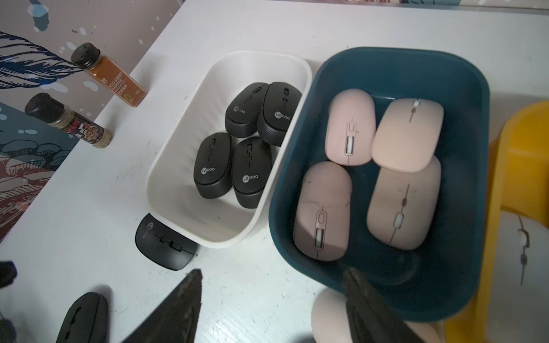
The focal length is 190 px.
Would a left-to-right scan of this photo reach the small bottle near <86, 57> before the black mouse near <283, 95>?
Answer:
Yes
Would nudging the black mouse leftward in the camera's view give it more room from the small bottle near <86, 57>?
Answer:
No
